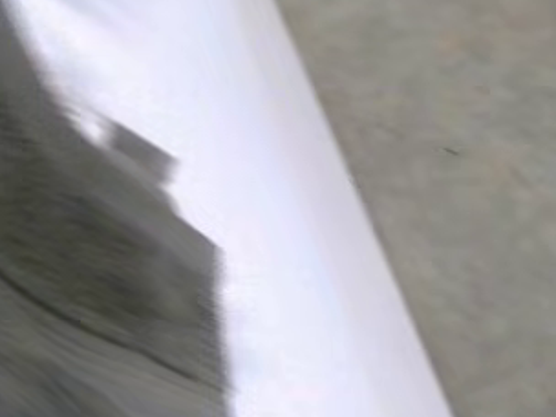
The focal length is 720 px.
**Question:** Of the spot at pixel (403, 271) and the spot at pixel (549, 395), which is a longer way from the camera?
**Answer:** the spot at pixel (403, 271)

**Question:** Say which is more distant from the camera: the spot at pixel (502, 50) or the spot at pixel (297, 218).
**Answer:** the spot at pixel (502, 50)

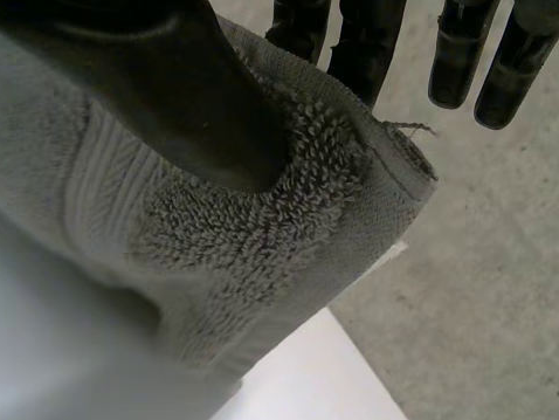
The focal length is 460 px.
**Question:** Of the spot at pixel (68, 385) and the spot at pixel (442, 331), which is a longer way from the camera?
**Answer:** the spot at pixel (442, 331)

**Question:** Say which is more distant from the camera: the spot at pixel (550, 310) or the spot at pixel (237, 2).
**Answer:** the spot at pixel (237, 2)

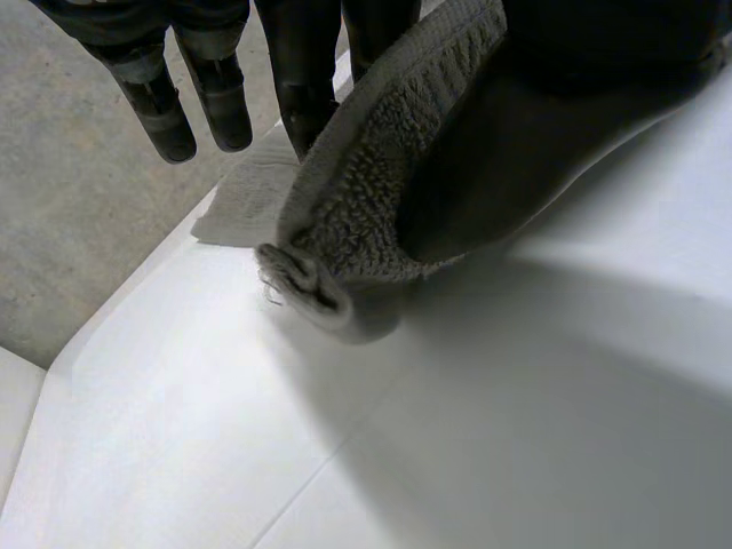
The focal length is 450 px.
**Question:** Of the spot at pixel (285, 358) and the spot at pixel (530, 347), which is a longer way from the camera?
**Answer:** the spot at pixel (285, 358)

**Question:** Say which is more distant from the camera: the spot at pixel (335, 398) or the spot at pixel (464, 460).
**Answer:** the spot at pixel (335, 398)

